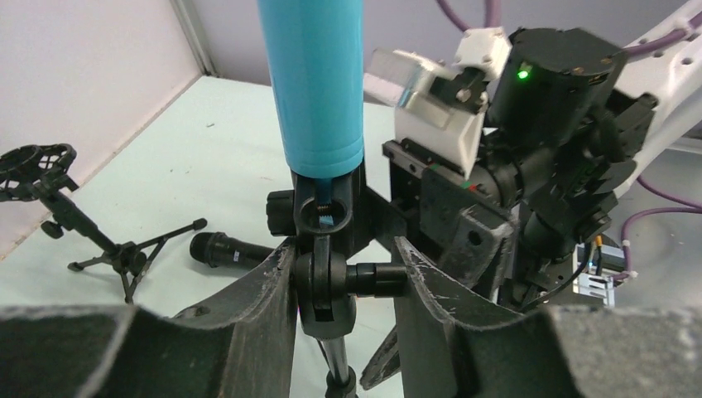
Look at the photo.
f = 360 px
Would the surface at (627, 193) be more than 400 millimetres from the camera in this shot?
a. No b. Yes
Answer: b.
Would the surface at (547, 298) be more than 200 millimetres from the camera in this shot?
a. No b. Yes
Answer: b.
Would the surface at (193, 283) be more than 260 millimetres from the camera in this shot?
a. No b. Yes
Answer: b.
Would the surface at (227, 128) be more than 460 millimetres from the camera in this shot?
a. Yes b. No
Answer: a.
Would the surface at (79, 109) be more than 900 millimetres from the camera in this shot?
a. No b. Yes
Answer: a.
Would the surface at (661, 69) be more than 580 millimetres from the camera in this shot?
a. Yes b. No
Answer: b.
